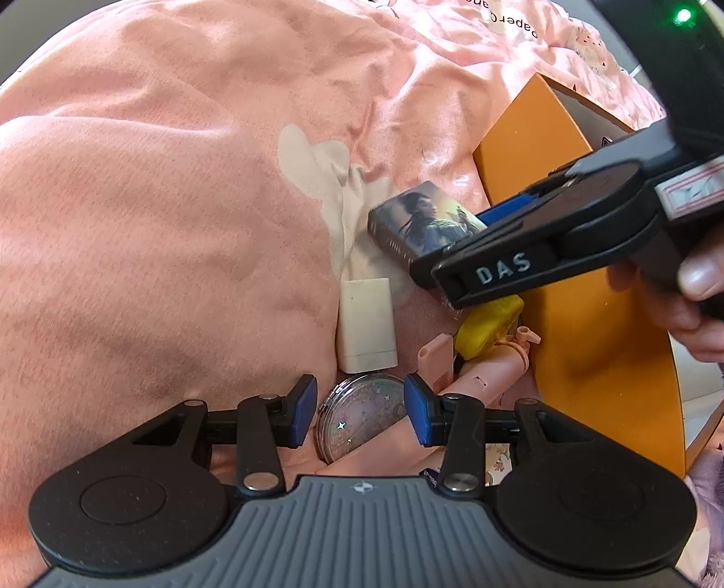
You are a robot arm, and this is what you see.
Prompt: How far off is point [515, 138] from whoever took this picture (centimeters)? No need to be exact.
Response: 25 centimeters

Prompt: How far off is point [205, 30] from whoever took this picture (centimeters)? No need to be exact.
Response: 16 centimeters

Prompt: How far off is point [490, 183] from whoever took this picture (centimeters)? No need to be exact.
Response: 29 centimeters

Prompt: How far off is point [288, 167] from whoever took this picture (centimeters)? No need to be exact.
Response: 18 centimeters

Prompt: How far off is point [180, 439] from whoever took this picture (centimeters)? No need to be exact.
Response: 7 centimeters

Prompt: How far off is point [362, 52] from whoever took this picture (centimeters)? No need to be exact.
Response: 25 centimeters

